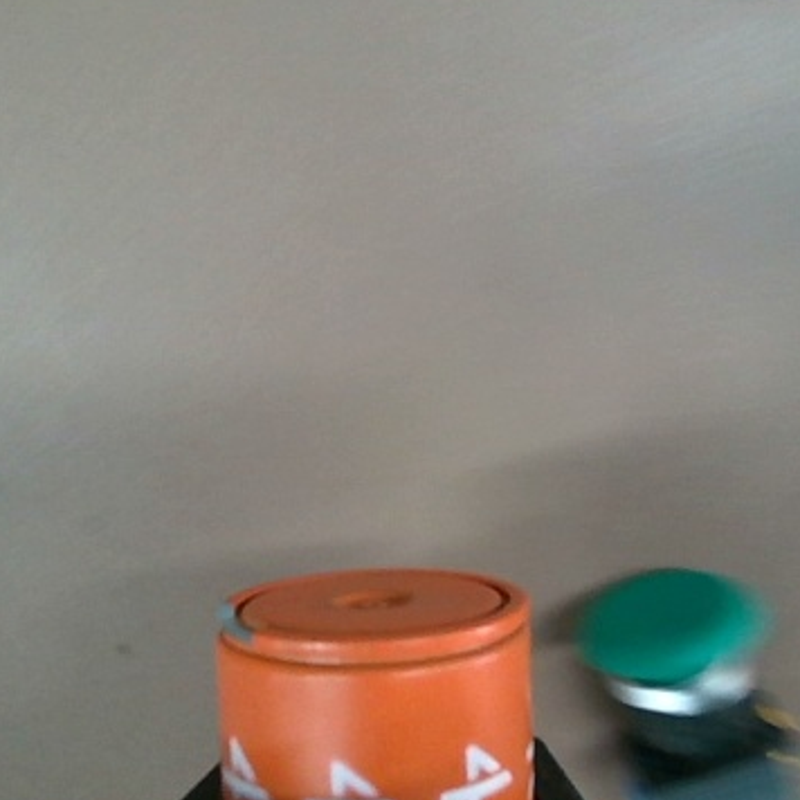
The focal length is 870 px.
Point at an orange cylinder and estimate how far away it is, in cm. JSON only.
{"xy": [378, 785], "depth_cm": 10.4}
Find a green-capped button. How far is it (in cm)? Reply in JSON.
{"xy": [657, 628], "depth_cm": 19.1}
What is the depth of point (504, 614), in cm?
11.7
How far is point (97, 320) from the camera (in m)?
0.191
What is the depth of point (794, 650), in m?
0.220
